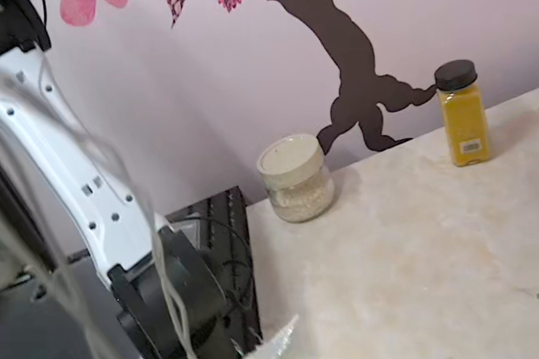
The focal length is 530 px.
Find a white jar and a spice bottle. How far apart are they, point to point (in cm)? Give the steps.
White jar: pixel (299, 181), depth ≈ 62.1 cm
Spice bottle: pixel (461, 105), depth ≈ 57.8 cm
Gap in the image plane ≈ 19.0 cm
Depth gap = 62.1 - 57.8 = 4.3 cm
Total distance = √(gap in the image plane² + depth gap²) = √(19.0² + 4.3²) = 19.5 cm
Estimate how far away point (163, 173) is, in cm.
76.2
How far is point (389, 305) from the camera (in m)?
0.50
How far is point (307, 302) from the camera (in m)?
0.55
